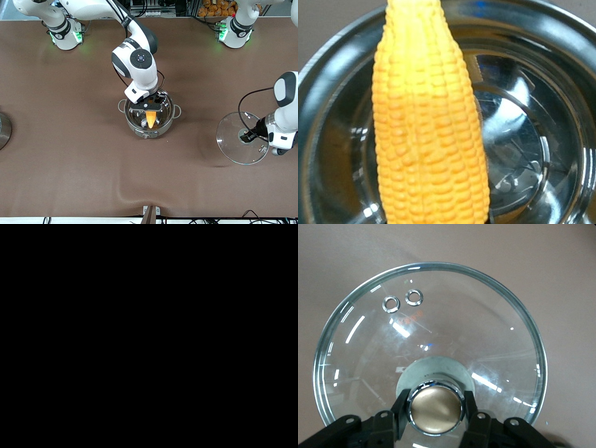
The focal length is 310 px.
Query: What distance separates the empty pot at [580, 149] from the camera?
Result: 23.3 centimeters
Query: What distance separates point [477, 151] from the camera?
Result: 12.2 centimeters
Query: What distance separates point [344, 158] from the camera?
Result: 19.5 centimeters
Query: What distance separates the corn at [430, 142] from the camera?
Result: 11.5 centimeters
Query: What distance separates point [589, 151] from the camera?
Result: 22.9 centimeters
